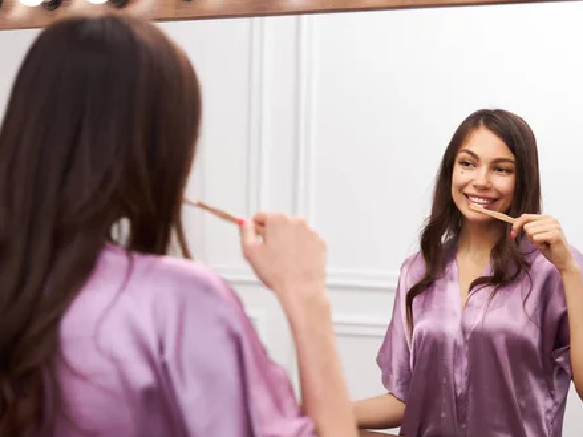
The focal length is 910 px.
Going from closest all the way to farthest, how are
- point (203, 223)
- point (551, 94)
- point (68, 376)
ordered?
point (68, 376) → point (551, 94) → point (203, 223)

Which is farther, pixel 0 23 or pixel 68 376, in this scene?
pixel 0 23

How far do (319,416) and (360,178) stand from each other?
0.51m

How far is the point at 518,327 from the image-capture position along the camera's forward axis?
0.98 metres

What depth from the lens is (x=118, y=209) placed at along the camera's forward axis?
1.76 feet

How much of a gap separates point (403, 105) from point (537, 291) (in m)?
0.25

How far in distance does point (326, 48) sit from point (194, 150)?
523 mm

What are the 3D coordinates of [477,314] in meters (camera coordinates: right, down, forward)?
(0.21, 0.11, 1.00)

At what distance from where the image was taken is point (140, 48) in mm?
539

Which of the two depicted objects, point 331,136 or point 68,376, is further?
point 331,136

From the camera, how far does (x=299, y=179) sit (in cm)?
108

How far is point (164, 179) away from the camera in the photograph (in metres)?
0.55

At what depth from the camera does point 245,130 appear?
3.65 ft

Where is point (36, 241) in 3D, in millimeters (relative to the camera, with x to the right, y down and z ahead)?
(-145, 13, 520)

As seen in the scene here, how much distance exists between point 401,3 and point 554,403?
478 millimetres

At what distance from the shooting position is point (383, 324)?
3.43ft

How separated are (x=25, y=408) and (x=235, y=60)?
700 millimetres

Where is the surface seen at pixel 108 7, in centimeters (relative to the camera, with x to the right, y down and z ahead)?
(-25, -29, 124)

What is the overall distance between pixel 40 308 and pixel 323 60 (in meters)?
0.63

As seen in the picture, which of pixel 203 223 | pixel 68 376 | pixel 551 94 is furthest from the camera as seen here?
pixel 203 223

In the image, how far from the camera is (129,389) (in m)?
0.50

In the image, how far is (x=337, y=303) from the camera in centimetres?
106

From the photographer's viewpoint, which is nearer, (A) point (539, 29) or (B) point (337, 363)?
(B) point (337, 363)
